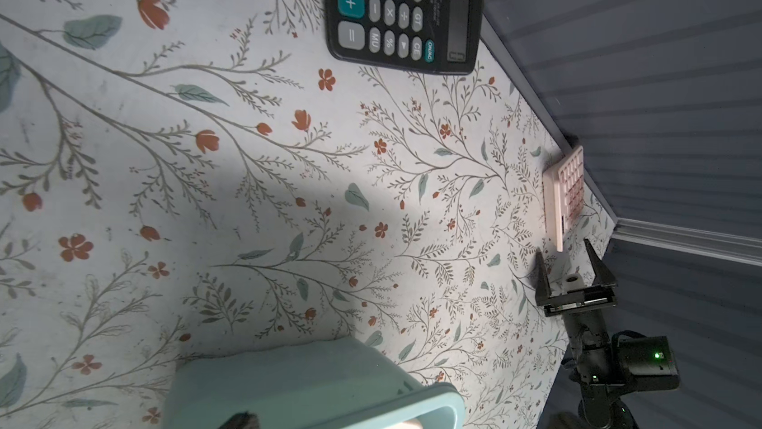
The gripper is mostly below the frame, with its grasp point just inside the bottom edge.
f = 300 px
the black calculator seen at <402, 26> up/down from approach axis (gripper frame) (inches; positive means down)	-5
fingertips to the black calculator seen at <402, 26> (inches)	12
